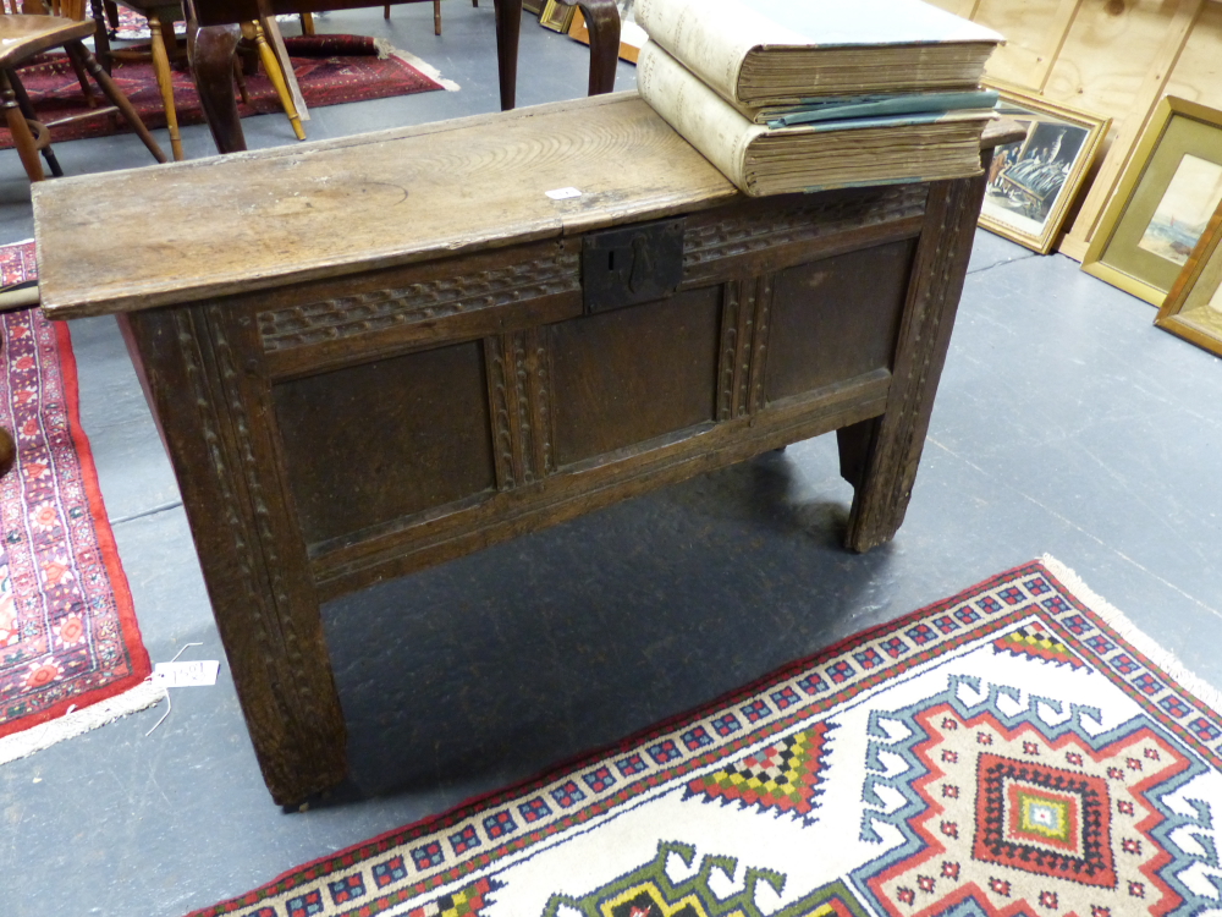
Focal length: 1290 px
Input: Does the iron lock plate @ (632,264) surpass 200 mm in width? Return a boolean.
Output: false
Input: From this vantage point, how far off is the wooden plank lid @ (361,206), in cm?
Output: 123.4 cm
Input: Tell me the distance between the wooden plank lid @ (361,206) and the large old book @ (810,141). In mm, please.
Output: 439 mm
